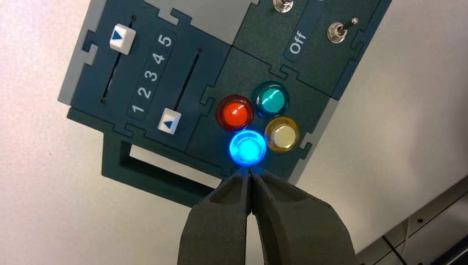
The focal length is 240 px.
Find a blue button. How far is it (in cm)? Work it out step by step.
Location: (248, 146)
Endpoints: (229, 148), (265, 148)
Size in the image = 265 - 229 = 36 px
Actual size ≈ 3.2 cm
Distance = focal length × actual size / size in the image = 240 × 3.2 / 36 = 21.3 cm
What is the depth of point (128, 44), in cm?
18.1
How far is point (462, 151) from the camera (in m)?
0.347
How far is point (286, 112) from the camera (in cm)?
21.4
